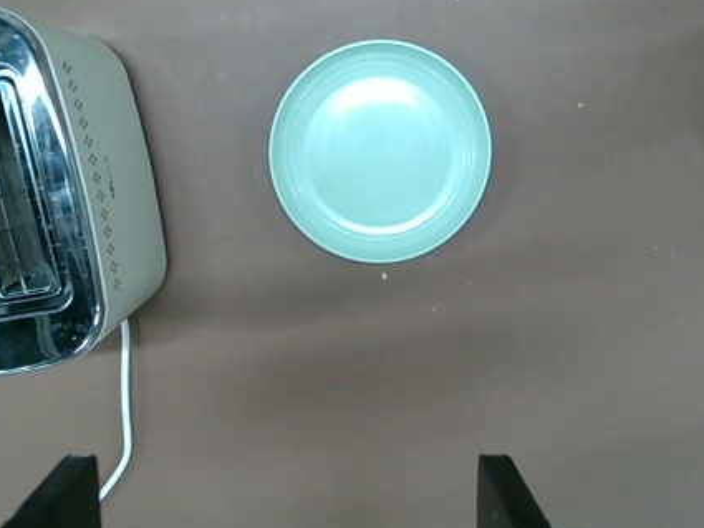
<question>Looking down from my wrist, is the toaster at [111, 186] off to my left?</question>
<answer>Yes.</answer>
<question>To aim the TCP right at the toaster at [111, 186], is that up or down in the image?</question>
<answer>up</answer>
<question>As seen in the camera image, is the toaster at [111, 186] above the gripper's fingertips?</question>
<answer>Yes.</answer>
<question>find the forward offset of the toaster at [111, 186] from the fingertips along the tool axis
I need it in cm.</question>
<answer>32.8</answer>
